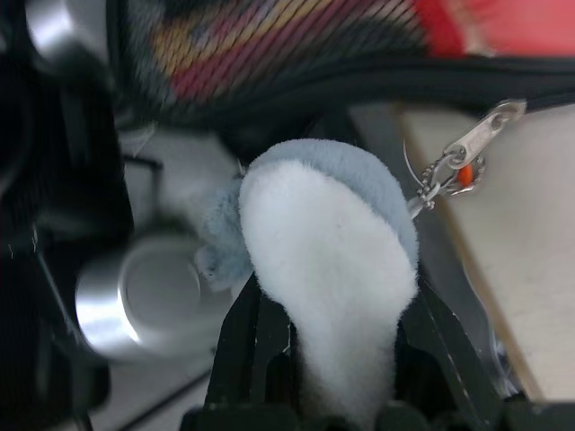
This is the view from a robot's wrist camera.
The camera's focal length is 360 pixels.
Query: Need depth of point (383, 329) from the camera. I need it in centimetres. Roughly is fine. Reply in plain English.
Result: The camera is separated from point (383, 329) by 6 cm.
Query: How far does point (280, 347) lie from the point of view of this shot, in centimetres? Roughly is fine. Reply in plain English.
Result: The depth of point (280, 347) is 6 cm.
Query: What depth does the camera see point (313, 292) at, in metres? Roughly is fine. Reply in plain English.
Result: Point (313, 292) has a depth from the camera of 0.06 m.
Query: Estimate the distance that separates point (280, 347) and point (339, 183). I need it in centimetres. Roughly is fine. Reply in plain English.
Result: Going straight from point (280, 347) to point (339, 183) covers 3 cm.
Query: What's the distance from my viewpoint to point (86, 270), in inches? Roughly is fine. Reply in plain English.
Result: The distance between the lens and point (86, 270) is 10 in.
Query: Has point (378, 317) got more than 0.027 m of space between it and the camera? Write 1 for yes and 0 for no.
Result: 1
